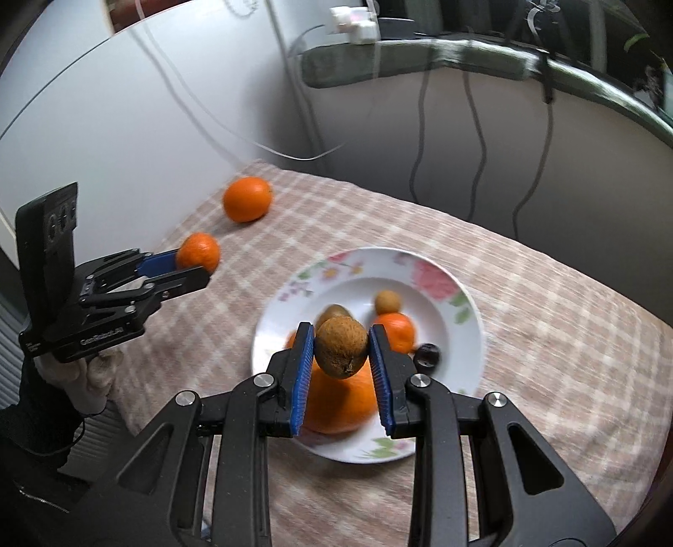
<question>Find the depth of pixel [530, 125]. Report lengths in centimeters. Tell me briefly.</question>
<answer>23.0cm from the camera.</answer>
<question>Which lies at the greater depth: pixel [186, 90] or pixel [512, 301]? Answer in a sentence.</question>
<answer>Pixel [186, 90] is the farther one.</answer>
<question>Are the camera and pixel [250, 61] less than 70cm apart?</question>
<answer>Yes.</answer>
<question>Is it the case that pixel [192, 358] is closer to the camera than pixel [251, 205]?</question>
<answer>Yes.</answer>
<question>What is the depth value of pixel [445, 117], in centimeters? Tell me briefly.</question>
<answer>Looks like 31.5cm.</answer>
